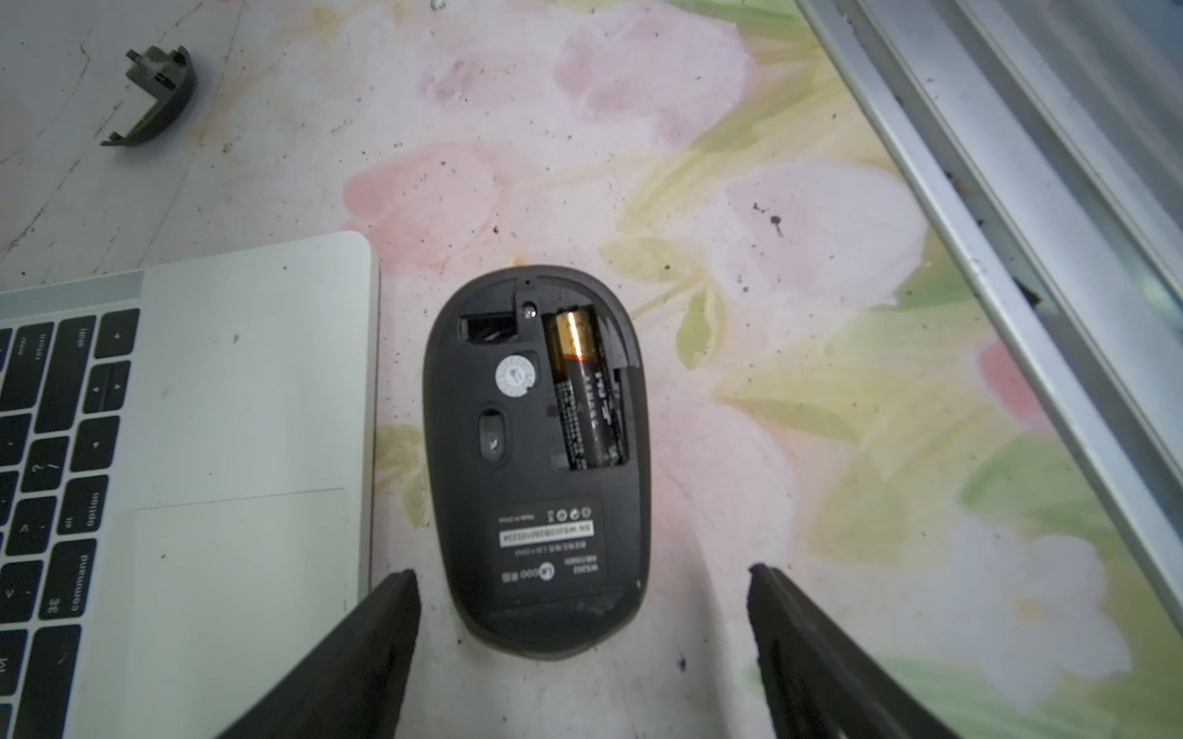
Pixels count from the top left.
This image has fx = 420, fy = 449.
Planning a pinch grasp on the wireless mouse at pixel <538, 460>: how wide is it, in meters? 0.06 meters.
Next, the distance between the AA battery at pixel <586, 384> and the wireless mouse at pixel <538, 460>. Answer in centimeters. 2 centimeters.
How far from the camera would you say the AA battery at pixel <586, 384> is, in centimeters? 11 centimeters.
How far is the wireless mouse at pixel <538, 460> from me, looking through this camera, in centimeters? 10 centimeters.
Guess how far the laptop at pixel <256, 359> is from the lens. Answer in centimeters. 14 centimeters.
